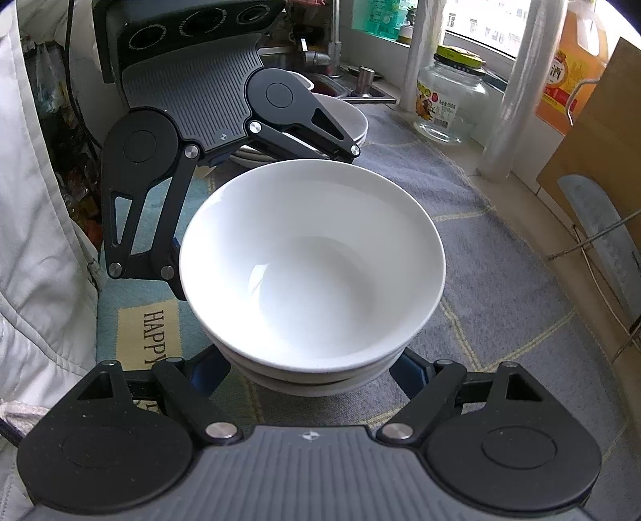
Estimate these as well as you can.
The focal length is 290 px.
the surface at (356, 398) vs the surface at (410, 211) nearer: surface at (410, 211)
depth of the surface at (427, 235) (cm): 11.9
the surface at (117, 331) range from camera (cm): 19.1
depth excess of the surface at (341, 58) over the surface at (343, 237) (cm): 55.0
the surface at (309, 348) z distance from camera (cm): 12.8
